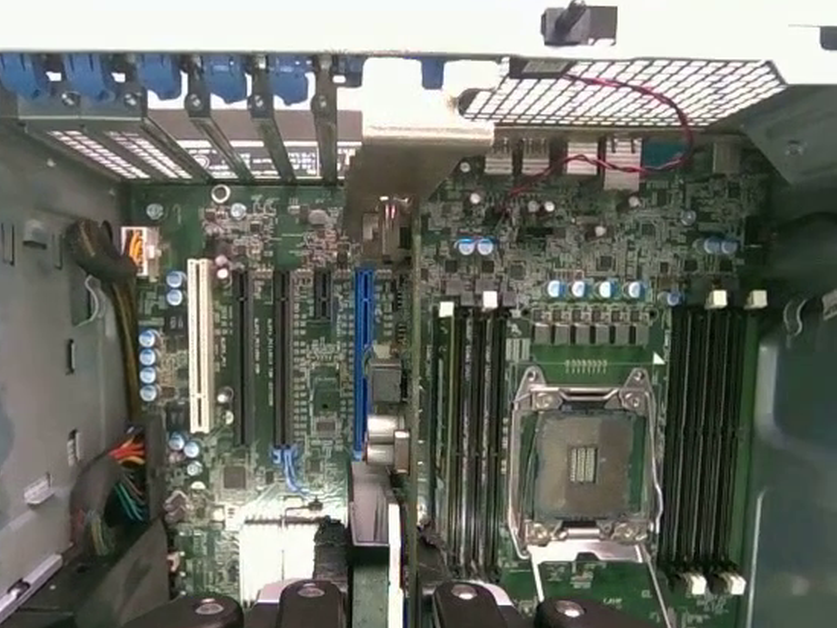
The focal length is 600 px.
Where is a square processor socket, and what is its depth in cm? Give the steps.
Position in the image: (584, 450)
Endpoints: (586, 413), (586, 520)
Apparent span = 520 - 413 = 107 px
Actual span ~ 5.7 cm
Depth = focal length * actual span / apparent span = 600 * 5.7 / 107 = 32.0 cm
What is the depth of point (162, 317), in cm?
30.3
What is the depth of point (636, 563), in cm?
31.8
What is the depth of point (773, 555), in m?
0.30
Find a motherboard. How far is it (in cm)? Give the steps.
Position in the image: (551, 333)
Endpoints: (139, 358), (745, 403)
Apparent span = sqrt((745 - 139)**2 + (403 - 358)**2) = 608 px
Actual span ~ 31.2 cm
Depth = focal length * actual span / apparent span = 600 * 31.2 / 608 = 30.8 cm
